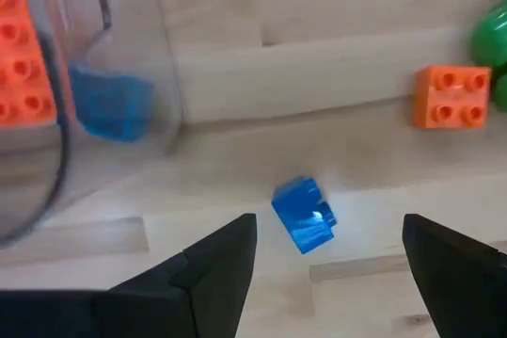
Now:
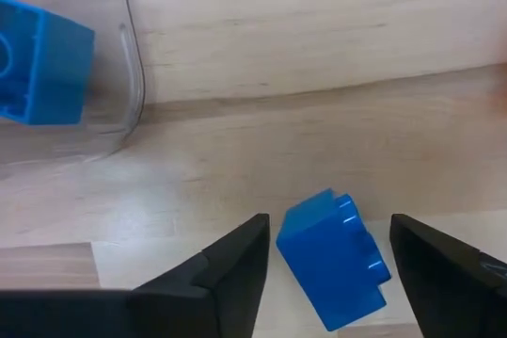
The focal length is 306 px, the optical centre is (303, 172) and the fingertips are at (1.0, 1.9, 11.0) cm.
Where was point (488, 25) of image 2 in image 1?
[393, 74]
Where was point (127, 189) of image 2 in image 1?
[170, 179]
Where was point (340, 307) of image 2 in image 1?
[308, 240]
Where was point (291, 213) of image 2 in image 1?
[278, 189]
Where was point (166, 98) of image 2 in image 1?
[196, 120]
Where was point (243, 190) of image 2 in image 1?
[246, 177]
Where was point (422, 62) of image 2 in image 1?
[356, 96]
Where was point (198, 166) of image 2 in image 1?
[217, 163]
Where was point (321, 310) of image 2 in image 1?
[298, 240]
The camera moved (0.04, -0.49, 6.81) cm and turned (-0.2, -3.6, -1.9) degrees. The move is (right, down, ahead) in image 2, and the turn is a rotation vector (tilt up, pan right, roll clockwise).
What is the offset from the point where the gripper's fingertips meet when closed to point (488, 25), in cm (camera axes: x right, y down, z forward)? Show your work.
Match in image 1: (393, 74)
Lens distortion: small
With the camera's turn undone = (393, 74) rotated by (0.2, 3.6, 1.9) degrees = (418, 74)
Parallax in x = 418 - 488 = -70 px
Pixels from centre = 418 - 303 = 115 px
Depth = (focal length · move right - pixels from centre · move ahead) / parallax = (306 · 0.04 - 115 · 6.81) / (-70) = (12.24 - 783.15) / (-70) = -770.91 / (-70) = 11.0 cm
Right of the camera = (x - centre x) · depth / focal length = (488 - 303) · 11.0 / 306 = 6.7 cm
Down from the camera = (y - centre y) · depth / focal length = (25 - 172) · 11.0 / 306 = -5.3 cm
Offset = (right, down, depth) - fingertips = (6.7, -5.3, 11.0) - (1.0, 1.9, 11.0) = (5.7, -7.2, 0.0) cm
If I closed now, would that point be between the fingertips? no
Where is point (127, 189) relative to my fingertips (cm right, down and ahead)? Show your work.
Match in image 1: (170, 179)
Lens distortion: small
With the camera's turn undone = (170, 179) rotated by (0.2, 3.6, 1.9) degrees = (192, 174)
Parallax in x = 192 - 127 = 65 px
Pixels from centre = 192 - 303 = -111 px
Depth = (focal length · move right - pixels from centre · move ahead) / parallax = (306 · 0.04 - (-111) · 6.81) / 65 = (12.24 - (-755.91)) / 65 = 768.15 / 65 = 11.8 cm
Right of the camera = (x - centre x) · depth / focal length = (127 - 303) · 11.8 / 306 = -6.8 cm
Down from the camera = (y - centre y) · depth / focal length = (189 - 172) · 11.8 / 306 = 0.7 cm
Offset = (right, down, depth) - fingertips = (-6.8, 0.7, 11.8) - (1.0, 1.9, 11.0) = (-7.8, -1.2, 0.8) cm
If I closed now, would that point be between the fingertips? no
